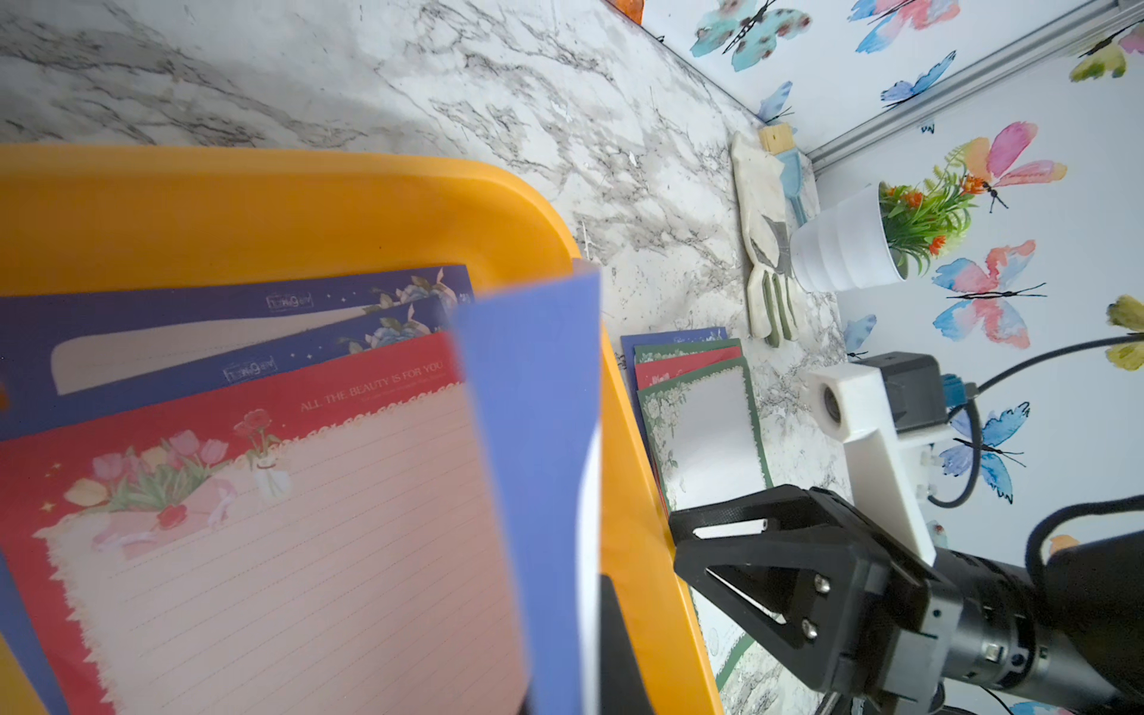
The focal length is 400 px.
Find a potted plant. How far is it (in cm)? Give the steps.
Position in the image: (879, 236)
Opposite edges: (867, 187), (904, 279)
Span in pixels = √((904 - 867)² + (279 - 187)²) = 99 px
Physical span ≈ 12.2 cm
Distance from the camera = focal length · physical span / span in pixels = 400 · 12.2 / 99 = 49.3 cm
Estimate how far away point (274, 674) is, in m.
0.15
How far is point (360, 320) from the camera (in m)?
0.19
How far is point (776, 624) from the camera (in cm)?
18.0
